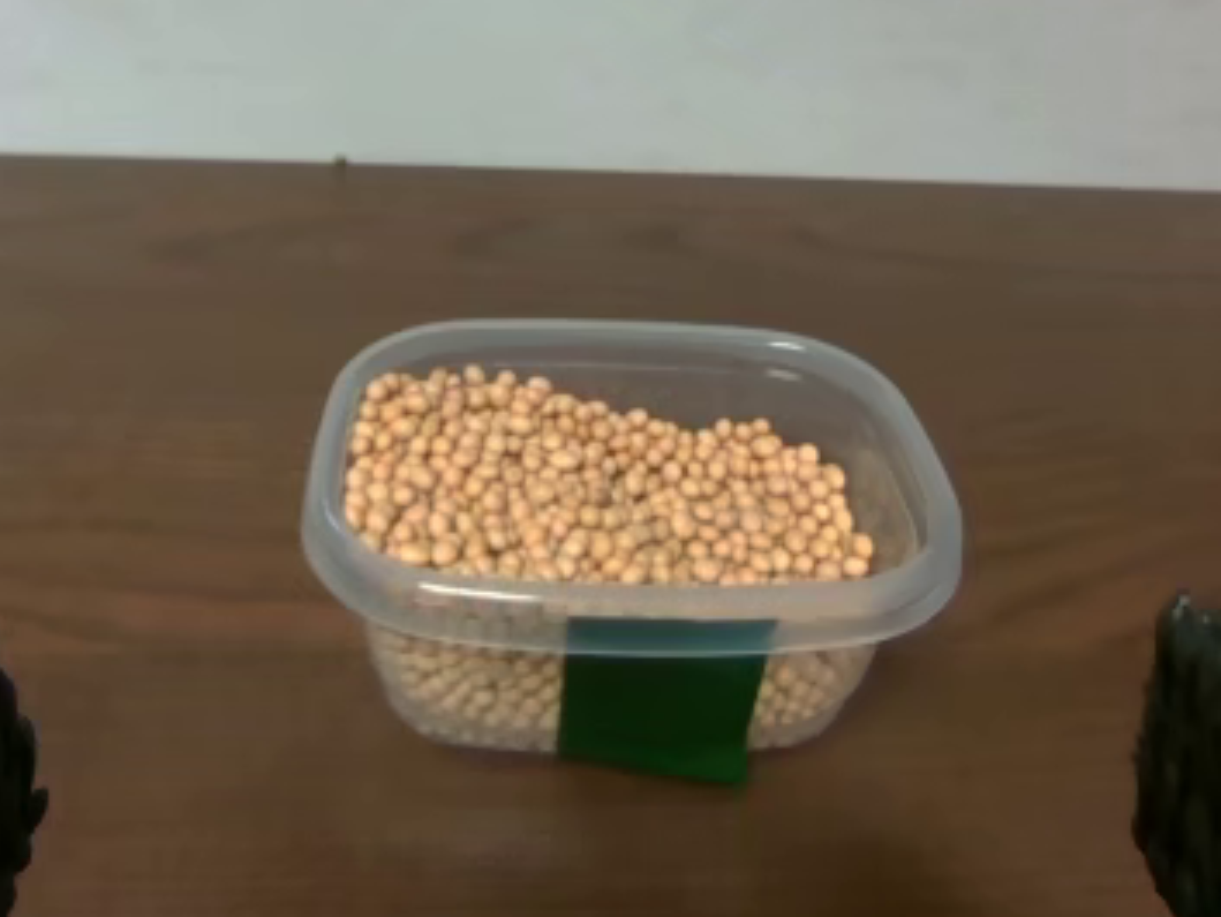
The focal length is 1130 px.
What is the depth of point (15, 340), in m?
0.444
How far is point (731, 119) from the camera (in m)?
0.611
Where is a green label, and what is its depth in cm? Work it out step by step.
Position in the image: (655, 711)
Opposite edges: (566, 685), (752, 702)
Size in the image = √((752 − 566)² + (702 − 685)²) = 187 px
Actual size ≈ 4.5 cm
Distance from the camera = focal length × actual size ÷ size in the image = 1130 × 4.5 ÷ 187 = 27.2 cm
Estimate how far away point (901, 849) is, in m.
0.272
